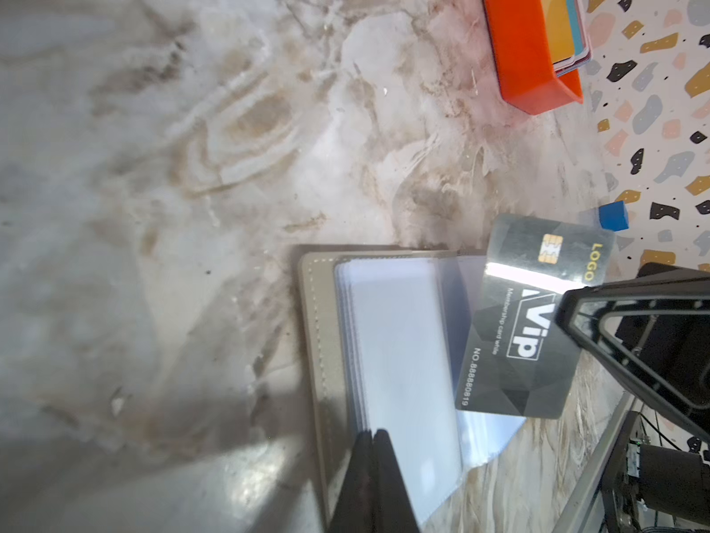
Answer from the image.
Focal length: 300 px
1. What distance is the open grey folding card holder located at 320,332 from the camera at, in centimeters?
10.3 cm.
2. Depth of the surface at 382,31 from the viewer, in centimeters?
15.8 cm.
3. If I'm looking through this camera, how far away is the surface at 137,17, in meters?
0.088 m.
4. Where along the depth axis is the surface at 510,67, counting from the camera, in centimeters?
24.3 cm.
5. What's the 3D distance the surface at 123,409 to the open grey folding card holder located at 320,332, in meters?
0.053 m.
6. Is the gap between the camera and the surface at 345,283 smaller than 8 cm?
No.
